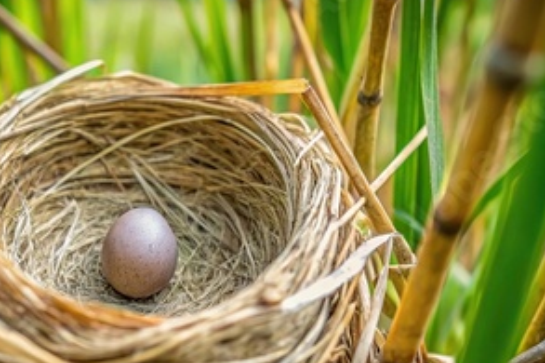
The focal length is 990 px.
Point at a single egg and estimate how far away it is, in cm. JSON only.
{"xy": [140, 254], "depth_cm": 20.6}
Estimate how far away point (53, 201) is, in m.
0.22
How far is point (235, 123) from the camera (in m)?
0.20
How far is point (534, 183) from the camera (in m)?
0.11
